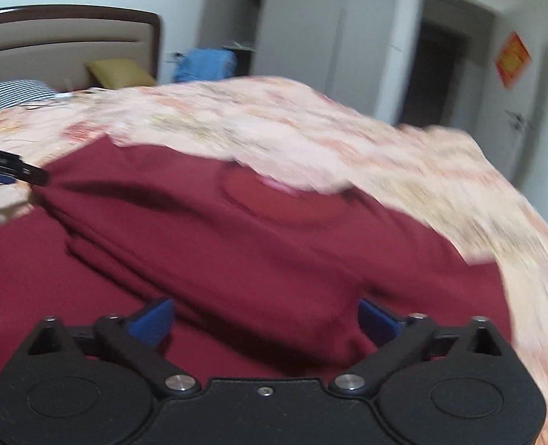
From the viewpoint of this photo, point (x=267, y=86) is five feet away.
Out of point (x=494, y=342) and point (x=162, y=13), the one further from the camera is point (x=162, y=13).
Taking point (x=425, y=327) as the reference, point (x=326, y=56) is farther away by eight feet.
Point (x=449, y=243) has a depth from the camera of one foot.
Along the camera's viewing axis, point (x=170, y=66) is seven feet out.
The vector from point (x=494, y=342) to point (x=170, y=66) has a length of nine feet.
